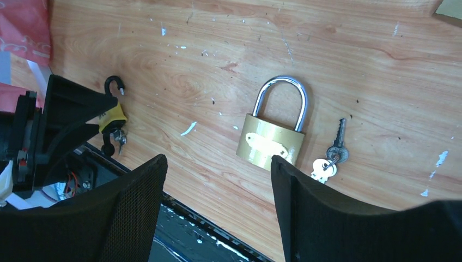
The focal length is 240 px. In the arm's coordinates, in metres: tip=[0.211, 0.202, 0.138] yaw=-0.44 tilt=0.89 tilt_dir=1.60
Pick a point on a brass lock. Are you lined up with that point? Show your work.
Brass lock: at (268, 140)
Spot straight below the gripper: (274, 139)
Error right in the picture ≈ -0.005 m
Error up in the picture ≈ -0.001 m
Picture right, in the arm's axes = (cos(yaw), sin(yaw)) = (cos(-0.44), sin(-0.44)) = (0.905, -0.426)
Picture up, in the arm's axes = (-sin(yaw), cos(yaw)) = (0.426, 0.905)
Move = error right * picture right + error up * picture up = -0.005 * (0.905, -0.426) + (-0.001) * (0.426, 0.905) = (-0.005, 0.001) m
Goal = tip + move = (0.211, 0.202) + (-0.005, 0.001) = (0.206, 0.203) m
Distance to move = sqrt((-0.005)^2 + 0.001^2) = 0.005 m
Lined up (within 0.02 m)? 0.005 < 0.02, so yes
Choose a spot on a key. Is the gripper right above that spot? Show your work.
Key: at (326, 173)
Spot straight below the gripper: (274, 139)
Error right in the picture ≈ 0.051 m
Error up in the picture ≈ -0.033 m
Picture right, in the arm's axes = (cos(yaw), sin(yaw)) = (cos(-0.44), sin(-0.44)) = (0.905, -0.426)
Picture up, in the arm's axes = (-sin(yaw), cos(yaw)) = (0.426, 0.905)
Move = error right * picture right + error up * picture up = 0.051 * (0.905, -0.426) + (-0.033) * (0.426, 0.905) = (0.032, -0.052) m
Goal = tip + move = (0.211, 0.202) + (0.032, -0.052) = (0.243, 0.150) m
Distance to move = sqrt(0.032^2 + (-0.052)^2) = 0.061 m
Lined up (within 0.02 m)? 0.061 >= 0.02, so no
